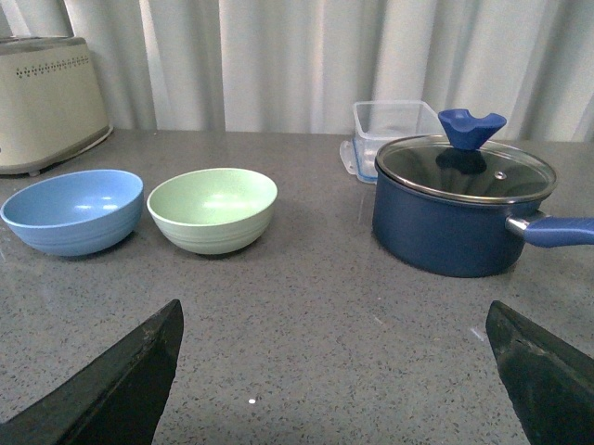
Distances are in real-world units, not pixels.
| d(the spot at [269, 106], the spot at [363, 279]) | 517 mm |
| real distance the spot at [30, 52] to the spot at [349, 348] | 613 mm |
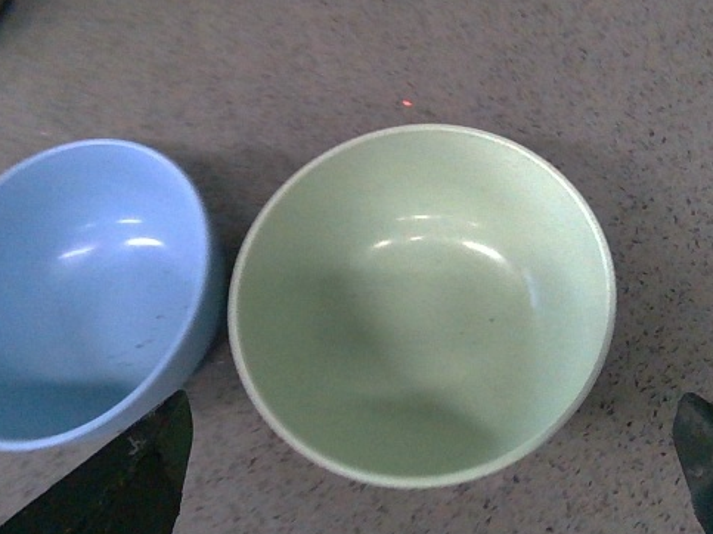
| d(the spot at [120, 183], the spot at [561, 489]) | 235 mm |
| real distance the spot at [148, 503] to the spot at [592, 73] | 286 mm |
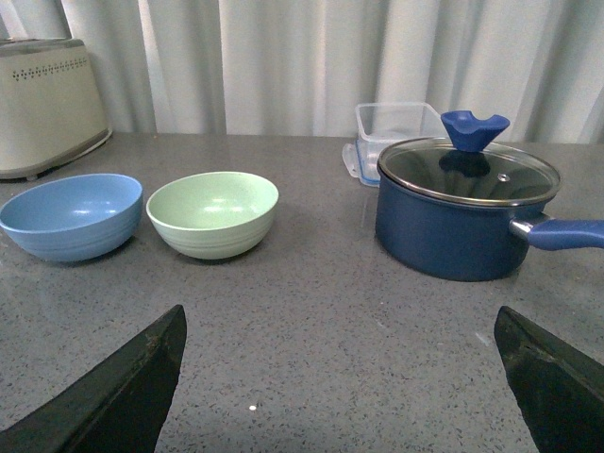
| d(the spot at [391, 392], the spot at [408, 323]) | 72 mm |
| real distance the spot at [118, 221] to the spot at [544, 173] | 415 mm |
